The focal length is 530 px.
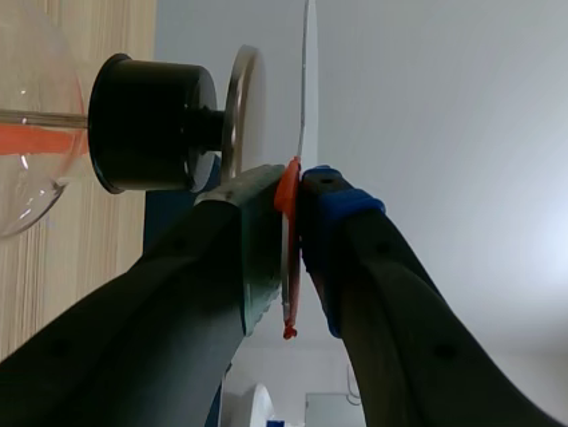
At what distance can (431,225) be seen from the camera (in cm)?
163.9

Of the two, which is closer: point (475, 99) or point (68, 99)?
point (68, 99)

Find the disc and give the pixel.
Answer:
(309, 83)

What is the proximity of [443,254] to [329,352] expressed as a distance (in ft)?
3.491

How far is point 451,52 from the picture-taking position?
1.055 meters

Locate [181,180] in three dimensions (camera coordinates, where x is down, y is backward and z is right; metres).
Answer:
(-0.009, -0.141, -0.027)

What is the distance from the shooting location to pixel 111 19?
1.382ft

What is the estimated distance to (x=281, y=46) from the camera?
107.7 cm

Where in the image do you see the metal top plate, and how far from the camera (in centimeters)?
(242,103), 13.4 centimeters

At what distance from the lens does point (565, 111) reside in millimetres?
1169

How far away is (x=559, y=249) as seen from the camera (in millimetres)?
1711

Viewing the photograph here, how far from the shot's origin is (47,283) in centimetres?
35.7

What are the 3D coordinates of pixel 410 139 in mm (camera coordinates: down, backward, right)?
(-187, -1299, 323)

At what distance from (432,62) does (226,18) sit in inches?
17.30

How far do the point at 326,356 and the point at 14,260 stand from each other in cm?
245.6

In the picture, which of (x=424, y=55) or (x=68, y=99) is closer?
(x=68, y=99)

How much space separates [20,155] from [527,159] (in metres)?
1.398

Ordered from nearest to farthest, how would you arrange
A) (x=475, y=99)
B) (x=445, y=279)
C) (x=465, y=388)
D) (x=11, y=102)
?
(x=465, y=388) → (x=11, y=102) → (x=475, y=99) → (x=445, y=279)

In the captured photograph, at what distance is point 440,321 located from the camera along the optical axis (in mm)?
71
